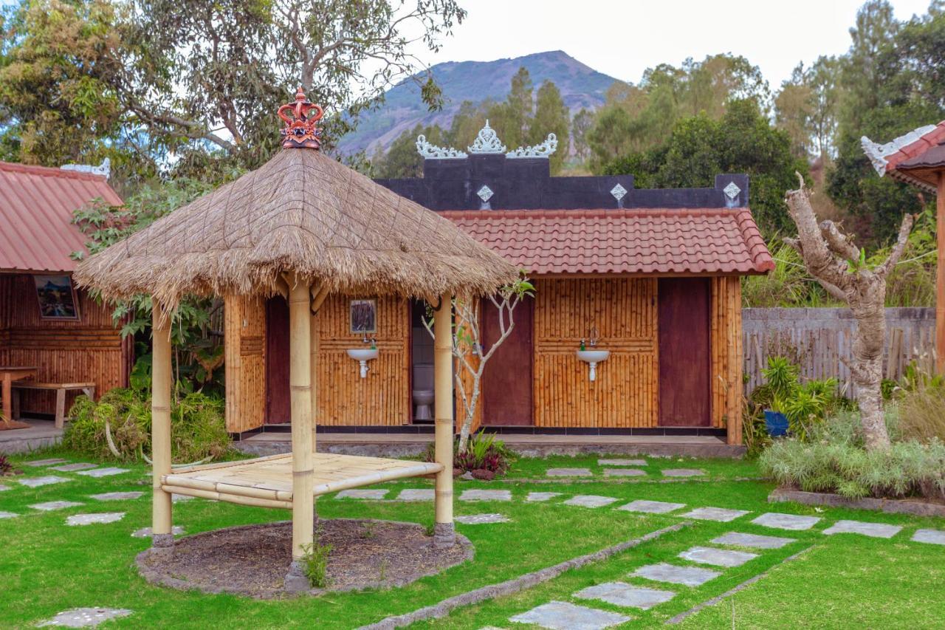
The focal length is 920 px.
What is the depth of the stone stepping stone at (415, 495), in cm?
905.5
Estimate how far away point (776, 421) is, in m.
10.977
